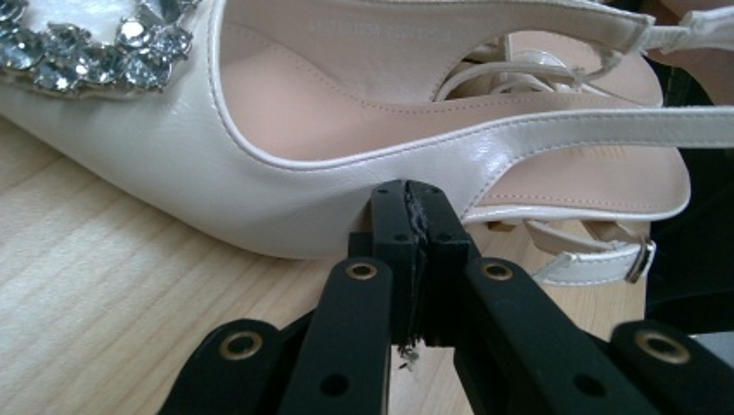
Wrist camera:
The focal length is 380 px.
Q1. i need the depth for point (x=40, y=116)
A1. about 3.2 in

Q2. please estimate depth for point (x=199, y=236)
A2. about 4.3 in

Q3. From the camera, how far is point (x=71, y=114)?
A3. about 3.1 in

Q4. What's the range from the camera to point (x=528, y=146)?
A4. about 3.6 in

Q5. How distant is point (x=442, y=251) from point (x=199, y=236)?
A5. about 2.9 in

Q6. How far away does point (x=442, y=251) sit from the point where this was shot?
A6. about 2.8 in

